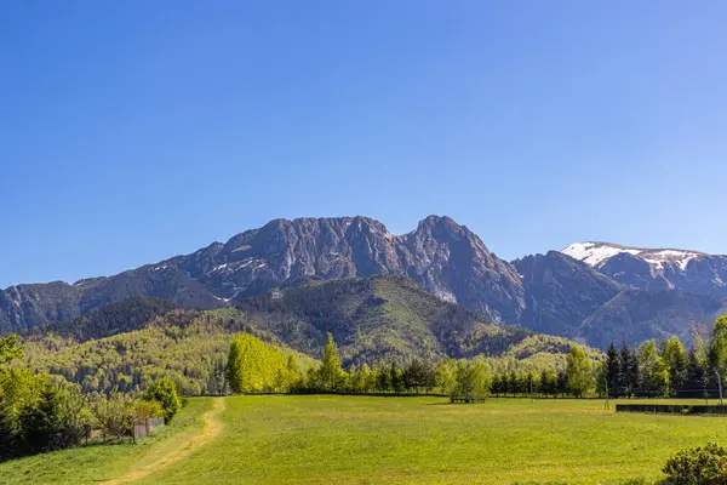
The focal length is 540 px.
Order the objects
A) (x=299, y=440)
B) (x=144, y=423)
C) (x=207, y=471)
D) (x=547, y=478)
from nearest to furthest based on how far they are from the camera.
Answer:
(x=547, y=478), (x=207, y=471), (x=299, y=440), (x=144, y=423)

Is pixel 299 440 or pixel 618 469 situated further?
pixel 299 440

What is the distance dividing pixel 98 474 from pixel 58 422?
24.7 meters

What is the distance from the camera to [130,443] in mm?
60812

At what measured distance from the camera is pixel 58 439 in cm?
6419

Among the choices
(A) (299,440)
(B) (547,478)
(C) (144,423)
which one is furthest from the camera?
(C) (144,423)

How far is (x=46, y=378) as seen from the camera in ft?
238

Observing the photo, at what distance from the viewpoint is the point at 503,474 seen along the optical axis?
3341 cm

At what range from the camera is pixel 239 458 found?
46.8 metres

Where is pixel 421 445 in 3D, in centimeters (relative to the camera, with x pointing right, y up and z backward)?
(514, -1812, -4847)

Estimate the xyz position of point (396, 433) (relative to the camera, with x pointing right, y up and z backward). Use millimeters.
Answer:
(3569, -20438, -58125)

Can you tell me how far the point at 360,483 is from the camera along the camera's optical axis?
33812 mm

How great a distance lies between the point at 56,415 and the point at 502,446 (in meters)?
51.1

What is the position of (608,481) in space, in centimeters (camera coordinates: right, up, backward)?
(1282, -1250, -2836)

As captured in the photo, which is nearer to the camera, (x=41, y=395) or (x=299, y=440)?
(x=299, y=440)

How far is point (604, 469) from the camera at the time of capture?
33.1 meters

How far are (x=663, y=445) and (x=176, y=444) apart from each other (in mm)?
48157

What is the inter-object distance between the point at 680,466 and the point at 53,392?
6767cm

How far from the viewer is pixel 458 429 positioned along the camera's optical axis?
60.2 meters

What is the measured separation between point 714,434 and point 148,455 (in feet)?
172

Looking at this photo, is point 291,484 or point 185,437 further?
point 185,437

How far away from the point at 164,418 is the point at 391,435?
38590 millimetres

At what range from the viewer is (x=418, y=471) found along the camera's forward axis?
36.8m
